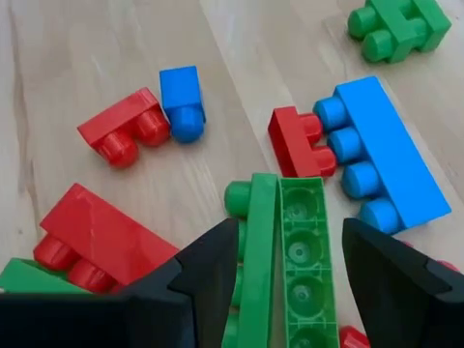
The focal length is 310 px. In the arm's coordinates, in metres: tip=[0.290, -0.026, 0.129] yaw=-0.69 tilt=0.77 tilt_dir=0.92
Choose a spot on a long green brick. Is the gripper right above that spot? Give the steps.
Long green brick: at (23, 276)
Where the gripper would land: (283, 266)
Offset right in the image ≈ -0.170 m
Offset up in the image ≈ -0.006 m
Image right, in the arm's axes = (cos(yaw), sin(yaw)) = (cos(-0.69), sin(-0.69)) = (0.771, -0.637)
Image up, in the arm's axes = (-sin(yaw), cos(yaw)) = (0.637, 0.771)
Move = offset right × image right + offset up × image up = -0.170 × (0.771, -0.637) + (-0.006) × (0.637, 0.771) = (-0.135, 0.104) m
Target = tip + move = (0.290, -0.026) + (-0.135, 0.104) = (0.155, 0.078) m
Length of the move = √((-0.135)² + 0.104²) = 0.170 m
Lined up (within 0.02 m)? 0.170 ≥ 0.02, so no
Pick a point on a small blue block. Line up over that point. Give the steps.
Small blue block: at (180, 88)
Where the gripper would land: (283, 266)
Offset right in the image ≈ -0.082 m
Offset up in the image ≈ 0.143 m
Image right, in the arm's axes = (cos(yaw), sin(yaw)) = (cos(-0.69), sin(-0.69)) = (0.771, -0.637)
Image up, in the arm's axes = (-sin(yaw), cos(yaw)) = (0.637, 0.771)
Move = offset right × image right + offset up × image up = -0.082 × (0.771, -0.637) + 0.143 × (0.637, 0.771) = (0.028, 0.162) m
Target = tip + move = (0.290, -0.026) + (0.028, 0.162) = (0.318, 0.136) m
Length of the move = √(0.028² + 0.162²) = 0.164 m
Lined up already (within 0.02 m)? 0.164 ≥ 0.02, so no
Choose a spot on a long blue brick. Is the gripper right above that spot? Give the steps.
Long blue brick: at (387, 175)
Where the gripper would land: (283, 266)
Offset right in the image ≈ 0.080 m
Offset up in the image ≈ 0.067 m
Image right, in the arm's axes = (cos(yaw), sin(yaw)) = (cos(-0.69), sin(-0.69)) = (0.771, -0.637)
Image up, in the arm's axes = (-sin(yaw), cos(yaw)) = (0.637, 0.771)
Move = offset right × image right + offset up × image up = 0.080 × (0.771, -0.637) + 0.067 × (0.637, 0.771) = (0.104, 0.001) m
Target = tip + move = (0.290, -0.026) + (0.104, 0.001) = (0.394, -0.025) m
Length of the move = √(0.104² + 0.001²) = 0.104 m
Lined up (within 0.02 m)? 0.104 ≥ 0.02, so no
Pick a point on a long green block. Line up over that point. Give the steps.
Long green block: at (311, 327)
Where the gripper would land: (283, 266)
Offset right in the image ≈ 0.016 m
Offset up in the image ≈ -0.036 m
Image right, in the arm's axes = (cos(yaw), sin(yaw)) = (cos(-0.69), sin(-0.69)) = (0.771, -0.637)
Image up, in the arm's axes = (-sin(yaw), cos(yaw)) = (0.637, 0.771)
Move = offset right × image right + offset up × image up = 0.016 × (0.771, -0.637) + (-0.036) × (0.637, 0.771) = (-0.011, -0.038) m
Target = tip + move = (0.290, -0.026) + (-0.011, -0.038) = (0.279, -0.064) m
Length of the move = √((-0.011)² + (-0.038)²) = 0.040 m
Lined up already (within 0.02 m)? 0.040 ≥ 0.02, so no
